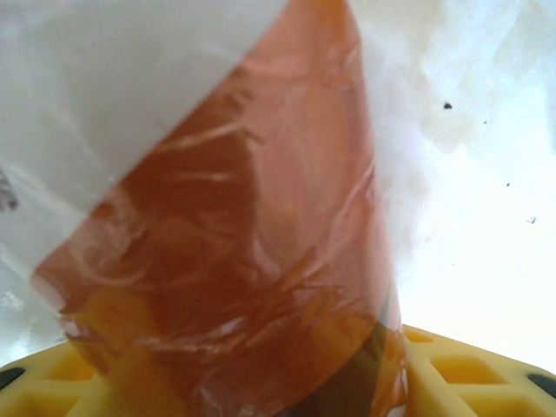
The camera sees pixel <429, 307> at a depth of 12.6 cm.
Looking through the camera, the brown-labelled plastic bottle @ <243, 261> is about 7.4 cm away.
Looking through the camera, pixel <412, 252> is about 11.7 cm away.
Along the camera's viewing axis, pixel <395, 18> is 9.5 cm out.
Judging by eye, pixel <13, 230> is 9.2 cm from the camera.
The estimated depth of pixel <241, 268> from the camera is 7.2 cm.
